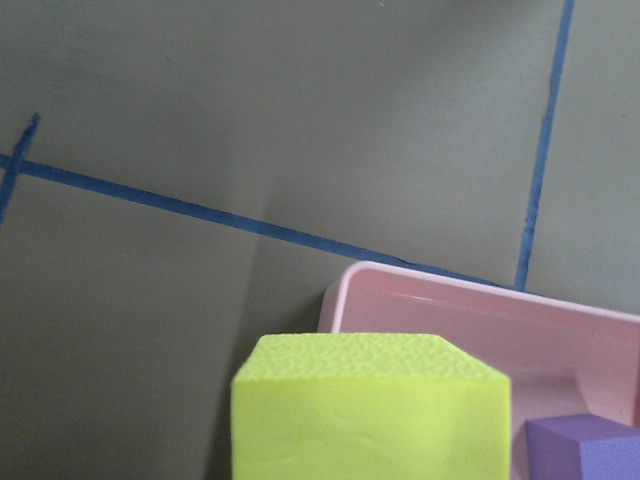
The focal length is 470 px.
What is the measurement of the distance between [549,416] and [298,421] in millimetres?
351

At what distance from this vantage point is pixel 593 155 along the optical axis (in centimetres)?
41.4

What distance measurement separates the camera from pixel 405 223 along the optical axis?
377mm

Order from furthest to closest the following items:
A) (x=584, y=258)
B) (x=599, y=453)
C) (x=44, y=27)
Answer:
(x=584, y=258) → (x=44, y=27) → (x=599, y=453)

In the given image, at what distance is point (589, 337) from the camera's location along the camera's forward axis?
1.292 ft

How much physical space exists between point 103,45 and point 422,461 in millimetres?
370

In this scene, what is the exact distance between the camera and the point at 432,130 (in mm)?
389

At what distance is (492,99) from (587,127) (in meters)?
0.094

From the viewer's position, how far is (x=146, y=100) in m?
0.354

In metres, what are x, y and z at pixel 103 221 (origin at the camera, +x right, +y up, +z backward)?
(-0.158, 0.016, -0.339)

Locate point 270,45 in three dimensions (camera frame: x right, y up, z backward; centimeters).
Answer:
(-4.0, 15.9, -37.4)

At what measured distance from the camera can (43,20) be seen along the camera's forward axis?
0.348 metres

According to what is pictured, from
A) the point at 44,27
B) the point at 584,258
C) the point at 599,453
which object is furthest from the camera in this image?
the point at 584,258

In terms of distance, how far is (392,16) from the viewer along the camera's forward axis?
39.4 centimetres

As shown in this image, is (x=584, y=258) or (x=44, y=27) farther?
(x=584, y=258)

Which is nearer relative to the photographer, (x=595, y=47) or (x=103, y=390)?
(x=103, y=390)

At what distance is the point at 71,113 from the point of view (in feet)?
1.129

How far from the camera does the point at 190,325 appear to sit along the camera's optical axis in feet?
1.117

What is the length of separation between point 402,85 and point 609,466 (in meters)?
0.322

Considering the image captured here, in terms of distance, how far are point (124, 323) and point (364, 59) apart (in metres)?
0.279

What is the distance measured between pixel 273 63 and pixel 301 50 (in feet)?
0.085

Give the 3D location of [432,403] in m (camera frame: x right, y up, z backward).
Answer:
(0.026, -0.037, -0.107)
